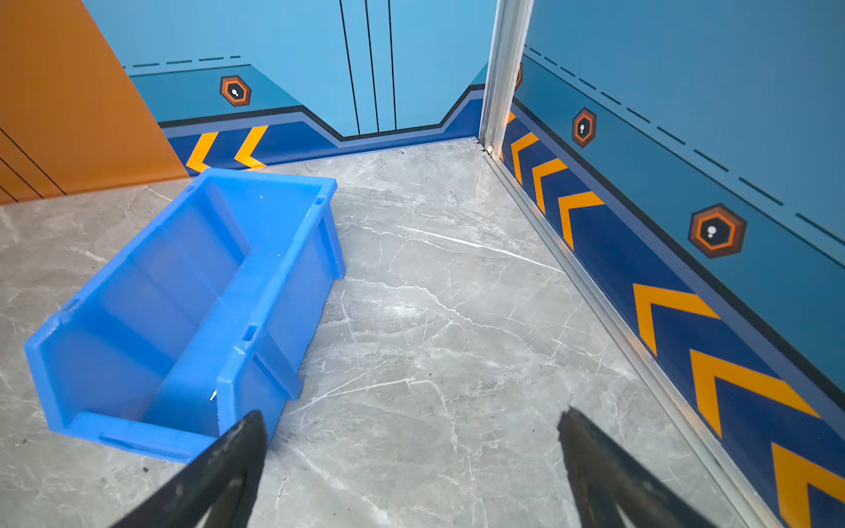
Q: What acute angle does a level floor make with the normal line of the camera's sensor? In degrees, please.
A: 49°
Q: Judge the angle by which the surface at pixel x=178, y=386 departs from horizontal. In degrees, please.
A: 2°
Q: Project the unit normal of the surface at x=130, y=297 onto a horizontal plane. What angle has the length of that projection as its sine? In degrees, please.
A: 89°
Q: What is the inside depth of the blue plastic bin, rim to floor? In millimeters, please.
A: 110 mm
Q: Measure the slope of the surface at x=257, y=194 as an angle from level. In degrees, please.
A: 86°
